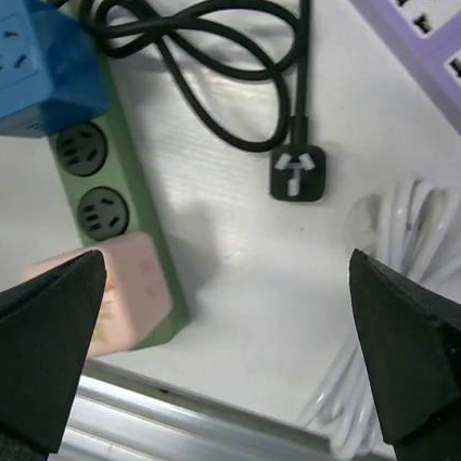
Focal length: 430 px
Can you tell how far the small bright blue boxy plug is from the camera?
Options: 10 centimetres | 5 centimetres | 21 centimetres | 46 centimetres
21 centimetres
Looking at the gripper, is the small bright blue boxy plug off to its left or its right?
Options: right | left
left
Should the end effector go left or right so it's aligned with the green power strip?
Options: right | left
left
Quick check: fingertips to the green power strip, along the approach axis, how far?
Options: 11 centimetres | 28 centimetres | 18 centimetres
11 centimetres
